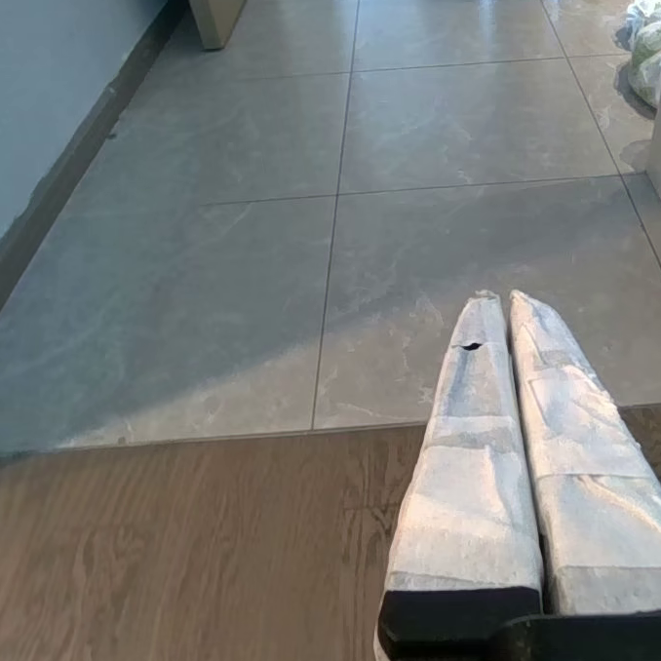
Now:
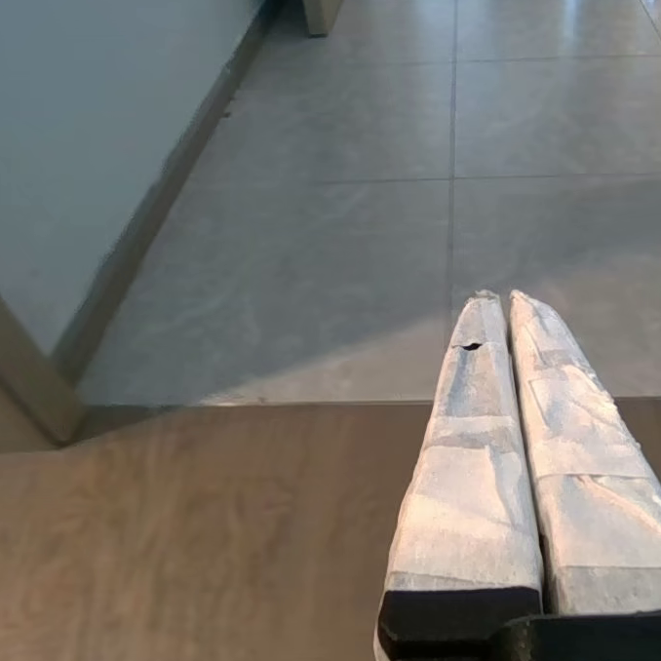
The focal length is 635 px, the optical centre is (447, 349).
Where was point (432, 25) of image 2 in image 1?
[331, 35]
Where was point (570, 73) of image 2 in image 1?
[467, 80]
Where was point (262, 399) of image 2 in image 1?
[121, 440]
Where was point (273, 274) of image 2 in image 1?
[144, 304]
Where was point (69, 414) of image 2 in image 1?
out of view
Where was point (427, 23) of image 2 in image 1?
[327, 33]
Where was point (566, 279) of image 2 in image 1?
[445, 294]
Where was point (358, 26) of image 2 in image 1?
[256, 38]
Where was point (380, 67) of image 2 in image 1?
[275, 80]
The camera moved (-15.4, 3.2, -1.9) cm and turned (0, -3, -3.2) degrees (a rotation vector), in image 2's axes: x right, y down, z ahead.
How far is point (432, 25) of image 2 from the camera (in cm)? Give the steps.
Match in image 1: (331, 35)
Lens distortion: small
Without the rotation = (331, 35) rotated by (0, 3, 3.2) degrees = (383, 32)
Parallax in x = 383 - 432 = -49 px
Pixels from centre = 383 - 447 = -64 px
Depth = (focal length × move right - pixels from centre × move ahead) / parallax = (635 × (-15.4) - (-64) × (-1.9)) / (-49) = (-9779 - 121.6) / (-49) = -9900.6 / (-49) = 202.1 cm
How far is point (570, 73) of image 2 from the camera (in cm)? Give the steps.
Match in image 1: (467, 80)
Lens distortion: small
Without the rotation = (467, 80) rotated by (0, 3, 3.2) degrees = (515, 81)
Parallax in x = 515 - 570 = -55 px
Pixels from centre = 515 - 447 = 68 px
Depth = (focal length × move right - pixels from centre × move ahead) / parallax = (635 × (-15.4) - 68 × (-1.9)) / (-55) = (-9779 - (-129.2)) / (-55) = -9649.8 / (-55) = 175.5 cm
